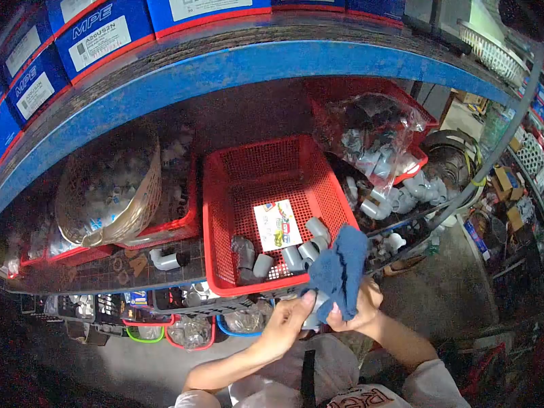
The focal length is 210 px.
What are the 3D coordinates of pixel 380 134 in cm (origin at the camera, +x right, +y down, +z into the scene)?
(20.6, -13.2, 34.1)

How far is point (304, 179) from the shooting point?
0.546m

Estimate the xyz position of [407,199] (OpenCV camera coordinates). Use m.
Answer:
(0.358, -0.013, 0.469)

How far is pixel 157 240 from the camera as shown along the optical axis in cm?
45.3

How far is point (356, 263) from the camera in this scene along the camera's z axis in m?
0.197

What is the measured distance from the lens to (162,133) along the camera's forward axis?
44.7 cm

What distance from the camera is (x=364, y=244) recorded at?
20.6 cm

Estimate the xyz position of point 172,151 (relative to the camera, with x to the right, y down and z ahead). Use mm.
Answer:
(-240, -126, 452)

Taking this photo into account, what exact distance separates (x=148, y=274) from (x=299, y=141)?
52.6 cm

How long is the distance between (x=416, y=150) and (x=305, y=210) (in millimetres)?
400

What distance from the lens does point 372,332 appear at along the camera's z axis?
0.229m

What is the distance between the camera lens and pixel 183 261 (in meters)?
0.438

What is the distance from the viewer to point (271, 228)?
478mm

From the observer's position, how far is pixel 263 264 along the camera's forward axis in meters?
0.406
